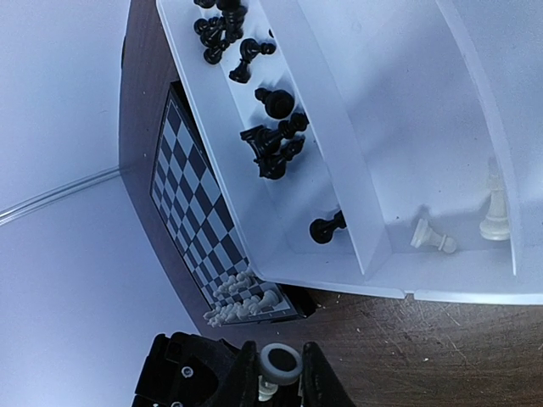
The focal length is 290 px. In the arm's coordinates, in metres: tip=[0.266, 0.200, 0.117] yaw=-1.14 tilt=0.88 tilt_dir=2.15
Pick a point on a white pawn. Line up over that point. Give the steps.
White pawn: pixel (425, 236)
Going straight down, the gripper lands at: (418, 237)
Offset right in the image ≈ 0.008 m
Offset up in the image ≈ 0.010 m
Image right, in the arm's axes = (cos(yaw), sin(yaw)) = (cos(-1.14), sin(-1.14)) = (0.418, -0.909)
Image up, in the arm's axes = (-sin(yaw), cos(yaw)) = (0.909, 0.418)
Move = offset right · image right + offset up · image up = 0.008 · (0.418, -0.909) + 0.010 · (0.909, 0.418) = (0.012, -0.003) m
Goal = tip + move = (0.266, 0.200) + (0.012, -0.003) = (0.278, 0.197) m
Length of the move = √(0.012² + (-0.003)²) = 0.012 m
Lined up to begin with (within 0.02 m)? 0.012 < 0.02, so yes
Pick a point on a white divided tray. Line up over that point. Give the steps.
White divided tray: pixel (410, 106)
Going straight down, the gripper lands at: (418, 237)
Offset right in the image ≈ -0.019 m
Offset up in the image ≈ 0.069 m
Image right, in the arm's axes = (cos(yaw), sin(yaw)) = (cos(-1.14), sin(-1.14)) = (0.418, -0.909)
Image up, in the arm's axes = (-sin(yaw), cos(yaw)) = (0.909, 0.418)
Move = offset right · image right + offset up · image up = -0.019 · (0.418, -0.909) + 0.069 · (0.909, 0.418) = (0.055, 0.046) m
Goal = tip + move = (0.266, 0.200) + (0.055, 0.046) = (0.321, 0.246) m
Length of the move = √(0.055² + 0.046²) = 0.072 m
Lined up to begin with (within 0.02 m)? 0.072 ≥ 0.02, so no
